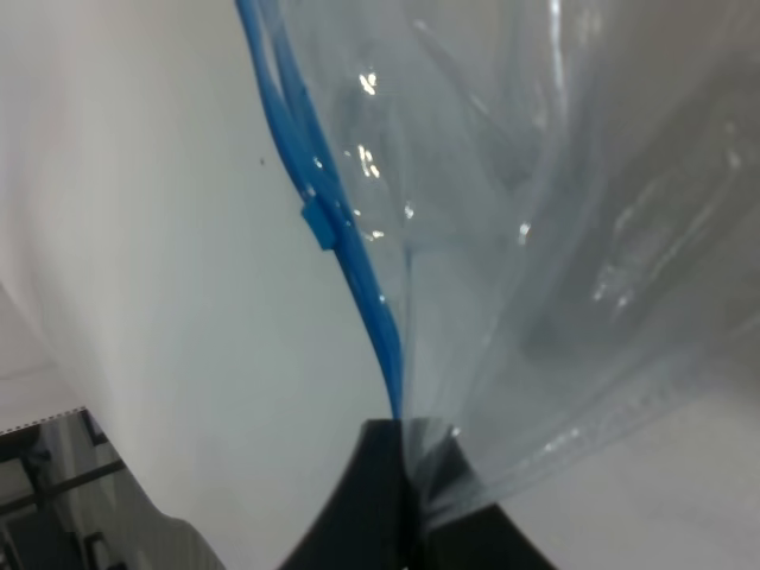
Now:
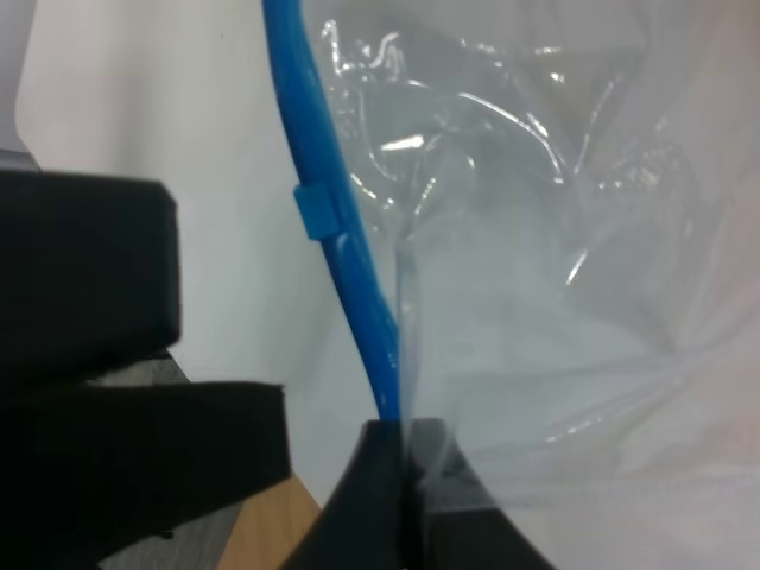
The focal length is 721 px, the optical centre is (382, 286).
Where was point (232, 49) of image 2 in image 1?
[73, 117]
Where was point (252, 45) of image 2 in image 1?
[85, 106]
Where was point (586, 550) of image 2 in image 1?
out of view
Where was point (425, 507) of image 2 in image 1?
on the gripper
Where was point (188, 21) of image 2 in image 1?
[38, 100]
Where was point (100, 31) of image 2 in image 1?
out of view
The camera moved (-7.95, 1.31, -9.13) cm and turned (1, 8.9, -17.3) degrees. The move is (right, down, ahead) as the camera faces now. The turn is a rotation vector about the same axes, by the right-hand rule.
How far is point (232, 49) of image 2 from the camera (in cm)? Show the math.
Match in image 1: (73, 117)
Lens distortion: small
With the camera's turn undone = (73, 117) rotated by (-1, -8.9, 17.3) degrees = (3, 10)
Disparity in x = 3 - 232 = -229 px
Pixels from centre = 3 - 382 = -379 px
Depth = (focal length * move right - pixels from centre * move ahead) / disparity = (721 * (-7.95) - (-379) * (-9.13)) / (-229) = (-5731.95 - 3460.27) / (-229) = -9192.22 / (-229) = 40.1 cm
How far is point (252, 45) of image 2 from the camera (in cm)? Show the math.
Match in image 1: (85, 106)
Lens distortion: small
With the camera's turn undone = (85, 106) rotated by (-1, -8.9, 17.3) degrees = (20, 3)
Disparity in x = 20 - 252 = -232 px
Pixels from centre = 20 - 382 = -362 px
Depth = (focal length * move right - pixels from centre * move ahead) / disparity = (721 * (-7.95) - (-362) * (-9.13)) / (-232) = (-5731.95 - 3305.06) / (-232) = -9037.01 / (-232) = 39.0 cm
